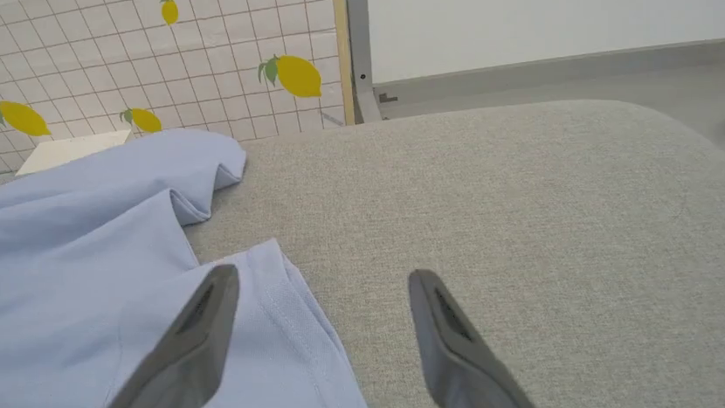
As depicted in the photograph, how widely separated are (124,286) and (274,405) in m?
0.12

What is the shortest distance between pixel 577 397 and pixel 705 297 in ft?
0.36

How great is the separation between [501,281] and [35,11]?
0.88 m

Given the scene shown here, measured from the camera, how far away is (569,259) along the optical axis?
0.884ft

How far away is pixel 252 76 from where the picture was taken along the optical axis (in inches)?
32.81

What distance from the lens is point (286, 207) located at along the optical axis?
1.011ft

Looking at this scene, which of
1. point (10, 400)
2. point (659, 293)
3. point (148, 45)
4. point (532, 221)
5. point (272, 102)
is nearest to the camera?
point (10, 400)

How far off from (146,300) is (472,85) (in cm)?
103.0

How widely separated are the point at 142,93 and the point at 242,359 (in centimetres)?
78.4

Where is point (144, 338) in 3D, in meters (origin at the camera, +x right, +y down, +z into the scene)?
(-0.116, 0.072, 0.214)

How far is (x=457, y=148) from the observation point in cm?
36.3

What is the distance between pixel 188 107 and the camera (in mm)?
857

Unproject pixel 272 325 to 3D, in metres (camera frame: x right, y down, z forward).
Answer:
(-0.046, 0.064, 0.218)

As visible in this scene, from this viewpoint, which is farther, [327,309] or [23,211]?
[23,211]

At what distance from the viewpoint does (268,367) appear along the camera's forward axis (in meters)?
0.21

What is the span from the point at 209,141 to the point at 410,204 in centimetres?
18.1

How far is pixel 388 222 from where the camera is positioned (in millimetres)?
292

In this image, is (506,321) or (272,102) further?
(272,102)

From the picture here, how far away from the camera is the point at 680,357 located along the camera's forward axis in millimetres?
223

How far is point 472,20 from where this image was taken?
1015 mm

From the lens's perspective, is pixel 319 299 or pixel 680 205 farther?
pixel 680 205

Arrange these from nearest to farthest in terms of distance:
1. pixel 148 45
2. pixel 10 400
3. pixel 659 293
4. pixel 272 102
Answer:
pixel 10 400, pixel 659 293, pixel 148 45, pixel 272 102

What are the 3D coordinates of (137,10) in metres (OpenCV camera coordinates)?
(-0.391, -0.340, 0.731)
